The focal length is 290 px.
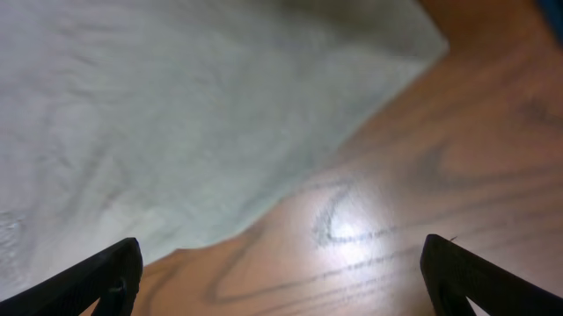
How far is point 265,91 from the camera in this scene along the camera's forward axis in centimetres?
22.3

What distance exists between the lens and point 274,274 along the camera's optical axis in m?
0.262

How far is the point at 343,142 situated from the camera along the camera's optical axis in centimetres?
21.8

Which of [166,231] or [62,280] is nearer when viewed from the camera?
[62,280]

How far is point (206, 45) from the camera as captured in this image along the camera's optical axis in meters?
0.225

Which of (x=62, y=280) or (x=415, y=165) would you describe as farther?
(x=415, y=165)

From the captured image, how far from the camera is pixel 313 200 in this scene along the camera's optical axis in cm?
23.5

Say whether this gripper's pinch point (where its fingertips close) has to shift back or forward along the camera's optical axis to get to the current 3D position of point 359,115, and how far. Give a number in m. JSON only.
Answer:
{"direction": "forward", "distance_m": 0.115}

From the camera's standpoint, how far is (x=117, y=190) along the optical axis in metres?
0.284

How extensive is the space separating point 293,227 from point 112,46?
0.728 feet

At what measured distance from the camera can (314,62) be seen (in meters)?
0.209

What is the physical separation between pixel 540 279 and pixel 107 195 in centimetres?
37.7

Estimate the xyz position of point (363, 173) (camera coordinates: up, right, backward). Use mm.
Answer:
(-13, 65, -220)

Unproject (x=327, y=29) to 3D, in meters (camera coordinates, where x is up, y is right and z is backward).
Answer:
(0.090, 0.034, -0.201)

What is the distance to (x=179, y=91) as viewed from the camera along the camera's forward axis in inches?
9.46

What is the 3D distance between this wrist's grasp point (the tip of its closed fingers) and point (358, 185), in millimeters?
143

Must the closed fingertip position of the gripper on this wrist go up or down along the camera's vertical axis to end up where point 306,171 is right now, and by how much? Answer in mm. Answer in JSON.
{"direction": "up", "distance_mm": 23}

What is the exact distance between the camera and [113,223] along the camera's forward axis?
29.5 cm

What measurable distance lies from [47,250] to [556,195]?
489mm

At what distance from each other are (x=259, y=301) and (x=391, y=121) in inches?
8.08

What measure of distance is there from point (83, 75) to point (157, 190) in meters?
0.125

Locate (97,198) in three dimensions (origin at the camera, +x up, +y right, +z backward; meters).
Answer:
(-0.043, -0.188, -0.293)

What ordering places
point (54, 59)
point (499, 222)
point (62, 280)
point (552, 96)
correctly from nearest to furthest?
point (62, 280)
point (552, 96)
point (499, 222)
point (54, 59)

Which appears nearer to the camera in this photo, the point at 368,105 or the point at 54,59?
the point at 368,105

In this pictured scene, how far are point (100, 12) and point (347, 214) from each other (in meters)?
0.267

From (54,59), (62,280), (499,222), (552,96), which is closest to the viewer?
(62,280)

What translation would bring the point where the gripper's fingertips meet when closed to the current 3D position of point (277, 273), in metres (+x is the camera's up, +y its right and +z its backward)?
(-0.072, -0.001, -0.166)
